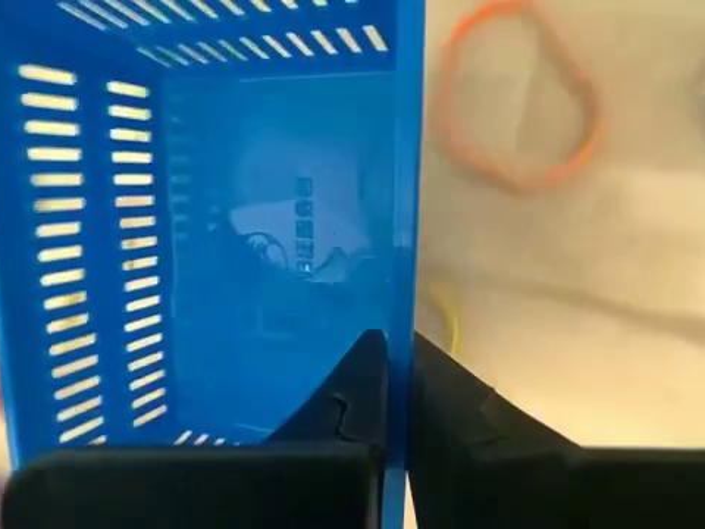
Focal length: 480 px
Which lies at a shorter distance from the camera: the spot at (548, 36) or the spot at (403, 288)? The spot at (403, 288).
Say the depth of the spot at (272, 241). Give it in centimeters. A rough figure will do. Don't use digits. Sixteen centimetres.
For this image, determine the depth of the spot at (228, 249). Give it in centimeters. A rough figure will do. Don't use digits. Seventeen centimetres.
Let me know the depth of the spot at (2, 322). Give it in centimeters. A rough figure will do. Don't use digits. Twelve centimetres.
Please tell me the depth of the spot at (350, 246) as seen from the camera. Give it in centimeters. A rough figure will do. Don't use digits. Sixteen centimetres.
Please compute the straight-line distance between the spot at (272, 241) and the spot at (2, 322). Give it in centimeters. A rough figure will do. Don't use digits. Eight centimetres.
